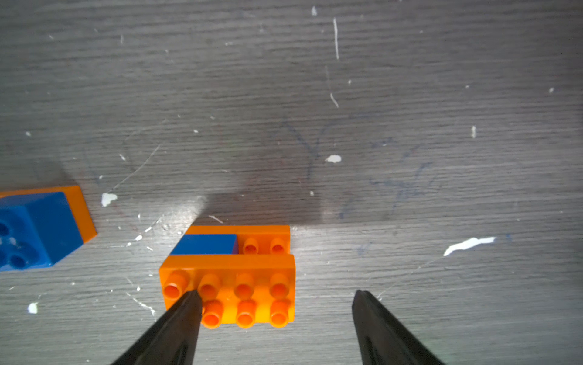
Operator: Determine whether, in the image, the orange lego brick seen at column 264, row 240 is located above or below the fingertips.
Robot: above
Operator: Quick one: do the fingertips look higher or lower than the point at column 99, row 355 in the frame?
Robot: higher
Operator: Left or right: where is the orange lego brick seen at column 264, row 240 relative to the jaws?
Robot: left
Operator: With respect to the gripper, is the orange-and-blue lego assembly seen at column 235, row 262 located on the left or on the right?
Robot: left
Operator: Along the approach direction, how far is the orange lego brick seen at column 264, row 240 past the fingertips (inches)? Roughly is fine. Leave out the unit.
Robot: 1
